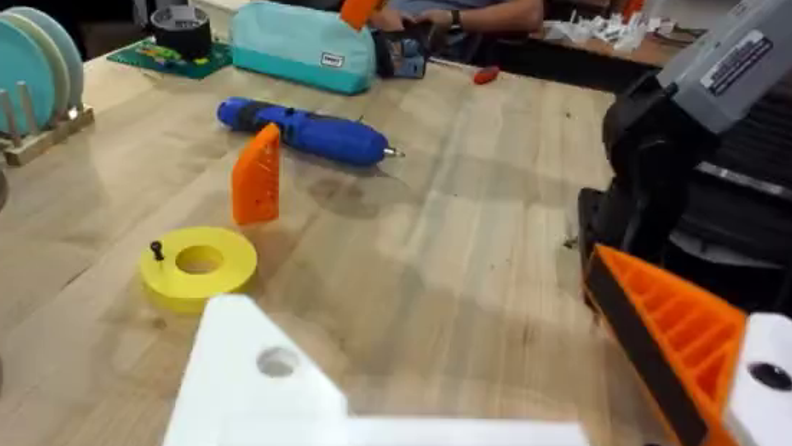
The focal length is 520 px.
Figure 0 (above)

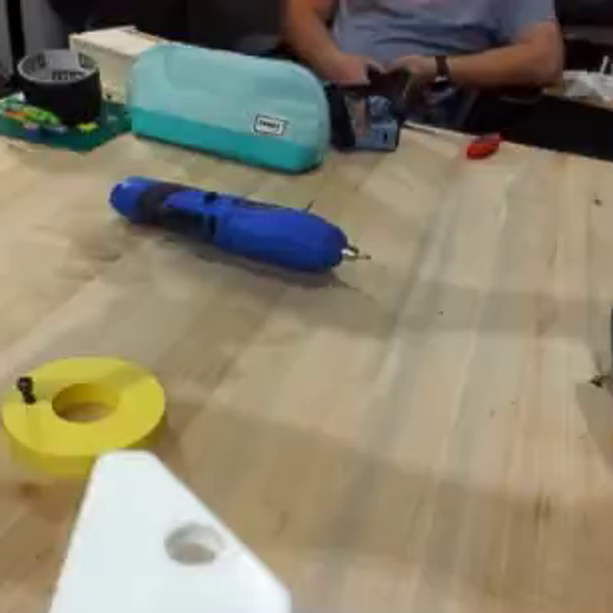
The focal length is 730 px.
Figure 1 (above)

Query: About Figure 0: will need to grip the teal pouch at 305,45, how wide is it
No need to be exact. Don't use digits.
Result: Ten centimetres
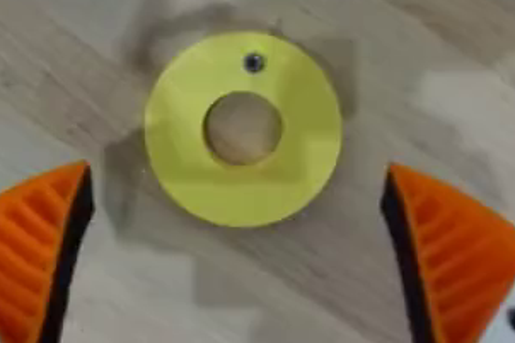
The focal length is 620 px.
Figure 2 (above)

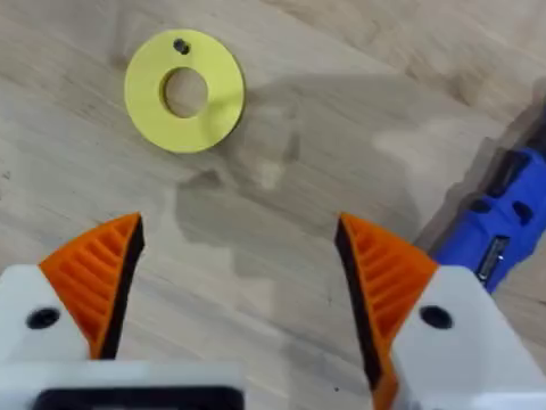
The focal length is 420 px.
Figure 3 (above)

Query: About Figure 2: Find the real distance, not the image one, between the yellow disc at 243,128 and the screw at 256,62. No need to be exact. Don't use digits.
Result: Four centimetres
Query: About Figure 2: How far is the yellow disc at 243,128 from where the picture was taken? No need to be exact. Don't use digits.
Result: Thirty centimetres
